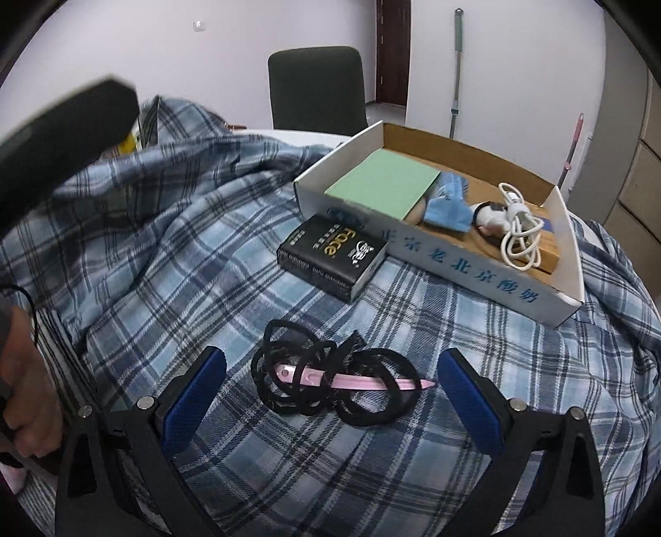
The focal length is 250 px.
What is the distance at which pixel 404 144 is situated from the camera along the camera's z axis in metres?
0.289

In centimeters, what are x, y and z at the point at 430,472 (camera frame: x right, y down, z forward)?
(5.3, 10.4, 9.6)

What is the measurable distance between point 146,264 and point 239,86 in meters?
1.994

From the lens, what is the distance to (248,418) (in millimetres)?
120

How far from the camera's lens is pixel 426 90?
3.045ft

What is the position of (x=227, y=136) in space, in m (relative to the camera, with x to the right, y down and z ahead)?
(-0.115, -0.158, 0.241)

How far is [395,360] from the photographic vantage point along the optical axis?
0.437 feet

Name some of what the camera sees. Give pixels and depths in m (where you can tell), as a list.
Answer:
- pink clip [363, 383]: 0.128 m
- white cable [521, 231]
- blue plaid shirt [174, 248]: 0.195 m
- blue cloth [448, 207]: 0.190 m
- cardboard box [479, 269]: 0.148 m

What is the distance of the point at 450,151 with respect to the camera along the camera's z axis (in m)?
0.260

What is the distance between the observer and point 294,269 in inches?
7.12

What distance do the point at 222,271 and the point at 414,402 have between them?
15.8 cm

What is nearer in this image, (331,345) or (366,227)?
(331,345)

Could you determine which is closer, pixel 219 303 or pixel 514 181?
pixel 219 303

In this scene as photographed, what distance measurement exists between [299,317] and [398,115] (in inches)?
140.14

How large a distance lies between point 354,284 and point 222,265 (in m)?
0.110

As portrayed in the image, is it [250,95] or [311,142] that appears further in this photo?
[250,95]

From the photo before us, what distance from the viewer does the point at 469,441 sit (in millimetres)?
104

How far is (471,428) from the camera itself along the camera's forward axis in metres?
0.069
